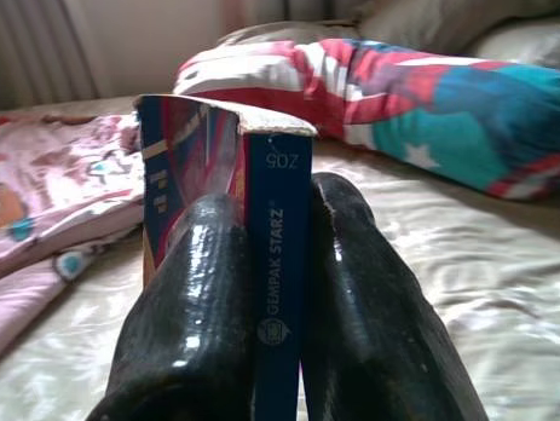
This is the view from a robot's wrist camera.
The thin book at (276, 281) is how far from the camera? Looks like 0.076 metres.
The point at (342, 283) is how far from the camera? Looks like 0.065 metres.
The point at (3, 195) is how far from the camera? Looks like 0.938 metres.
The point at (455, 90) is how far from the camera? Looks like 0.798 metres.
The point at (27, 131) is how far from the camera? Looks like 1.235 metres.
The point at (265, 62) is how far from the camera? Looks like 1.024 metres.
